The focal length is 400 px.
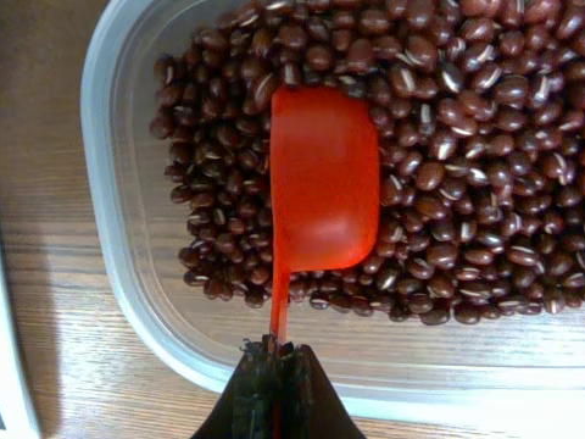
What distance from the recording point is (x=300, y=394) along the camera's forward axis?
0.221 feet

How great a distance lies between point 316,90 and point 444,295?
0.069 m

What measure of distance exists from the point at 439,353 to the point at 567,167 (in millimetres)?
93

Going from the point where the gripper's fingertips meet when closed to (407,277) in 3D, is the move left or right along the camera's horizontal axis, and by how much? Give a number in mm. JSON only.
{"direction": "right", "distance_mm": 36}

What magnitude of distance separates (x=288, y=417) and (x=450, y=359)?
11.6 centimetres

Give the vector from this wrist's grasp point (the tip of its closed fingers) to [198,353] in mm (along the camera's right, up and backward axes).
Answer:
(-25, -3, -17)

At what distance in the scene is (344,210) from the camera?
0.337ft

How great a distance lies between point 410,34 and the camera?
0.333 feet

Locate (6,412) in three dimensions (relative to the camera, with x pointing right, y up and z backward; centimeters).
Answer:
(-16.0, -10.8, -21.7)

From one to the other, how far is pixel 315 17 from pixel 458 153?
0.053m

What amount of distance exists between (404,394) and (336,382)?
3.0 centimetres

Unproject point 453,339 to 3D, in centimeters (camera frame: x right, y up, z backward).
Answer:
(6.7, -5.0, -16.5)

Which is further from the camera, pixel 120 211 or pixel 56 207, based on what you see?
pixel 56 207

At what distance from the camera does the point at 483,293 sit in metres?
0.115

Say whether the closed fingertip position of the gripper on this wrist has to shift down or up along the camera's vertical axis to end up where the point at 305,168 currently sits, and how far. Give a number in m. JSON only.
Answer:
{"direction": "up", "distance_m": 0.048}

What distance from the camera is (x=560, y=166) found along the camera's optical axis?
107 millimetres

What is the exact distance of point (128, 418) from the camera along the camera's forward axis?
0.219 m

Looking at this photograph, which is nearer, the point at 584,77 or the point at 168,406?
the point at 584,77

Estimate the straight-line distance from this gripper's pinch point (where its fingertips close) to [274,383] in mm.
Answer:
20

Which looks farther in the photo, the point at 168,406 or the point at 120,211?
the point at 168,406

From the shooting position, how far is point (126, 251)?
110 mm

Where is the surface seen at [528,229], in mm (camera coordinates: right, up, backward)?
(67, -3, -113)

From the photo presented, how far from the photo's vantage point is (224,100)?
4.52 inches

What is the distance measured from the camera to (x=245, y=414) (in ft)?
0.199
